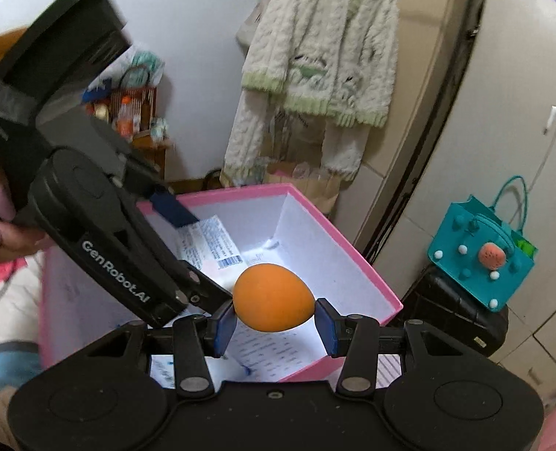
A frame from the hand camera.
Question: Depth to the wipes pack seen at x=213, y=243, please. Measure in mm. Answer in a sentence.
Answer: From where the picture was taken, the wipes pack seen at x=213, y=243 is about 190 mm away.

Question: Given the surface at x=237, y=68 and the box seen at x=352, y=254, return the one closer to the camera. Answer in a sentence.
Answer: For the surface at x=237, y=68 versus the box seen at x=352, y=254, closer to the camera is the box seen at x=352, y=254.

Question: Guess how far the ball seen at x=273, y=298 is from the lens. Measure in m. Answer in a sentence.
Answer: The ball seen at x=273, y=298 has a depth from the camera of 0.139 m.

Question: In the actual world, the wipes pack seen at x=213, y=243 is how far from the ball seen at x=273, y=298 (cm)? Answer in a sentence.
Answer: The 3D distance between the wipes pack seen at x=213, y=243 and the ball seen at x=273, y=298 comes to 7.2 cm.

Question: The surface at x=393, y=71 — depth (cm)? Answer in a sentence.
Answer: The estimated depth of the surface at x=393, y=71 from the camera is 78.9 cm.

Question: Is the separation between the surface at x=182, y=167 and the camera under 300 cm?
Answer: yep

